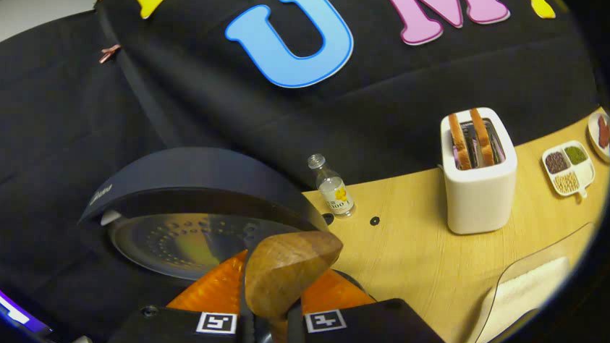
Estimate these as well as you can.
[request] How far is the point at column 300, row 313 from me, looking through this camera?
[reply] Approximately 7.8 cm.
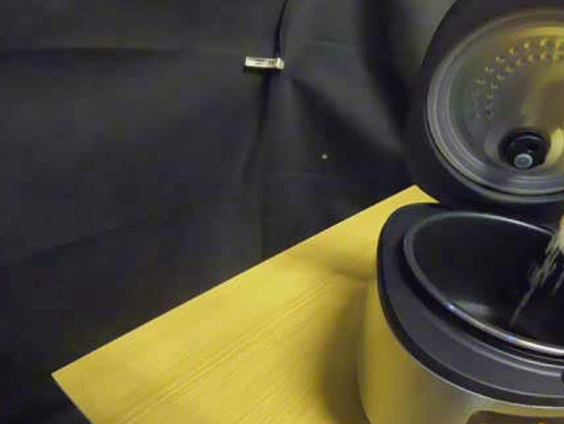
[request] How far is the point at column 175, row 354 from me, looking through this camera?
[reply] Approximately 36.9 cm.
